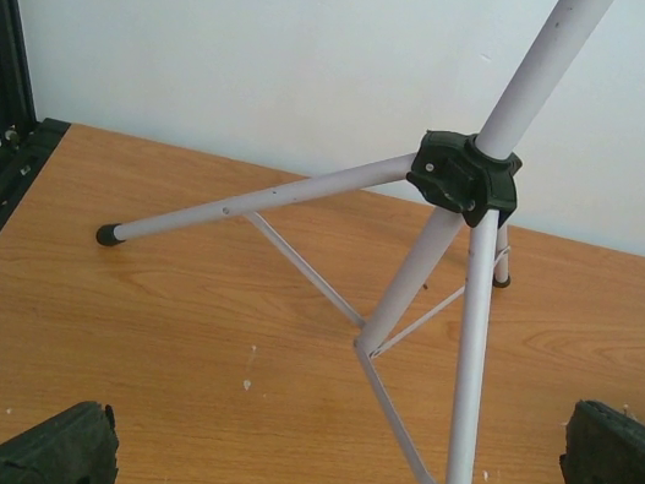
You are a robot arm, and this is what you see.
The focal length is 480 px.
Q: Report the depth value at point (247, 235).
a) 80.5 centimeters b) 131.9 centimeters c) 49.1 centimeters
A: c)
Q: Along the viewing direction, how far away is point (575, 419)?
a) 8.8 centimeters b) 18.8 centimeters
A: a)
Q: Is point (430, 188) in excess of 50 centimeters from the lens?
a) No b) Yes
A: a)
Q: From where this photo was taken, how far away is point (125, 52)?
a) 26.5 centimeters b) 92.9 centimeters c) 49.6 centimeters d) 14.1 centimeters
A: c)
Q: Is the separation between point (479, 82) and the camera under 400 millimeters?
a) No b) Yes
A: a)
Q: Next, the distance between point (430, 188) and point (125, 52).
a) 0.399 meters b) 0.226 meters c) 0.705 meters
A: a)
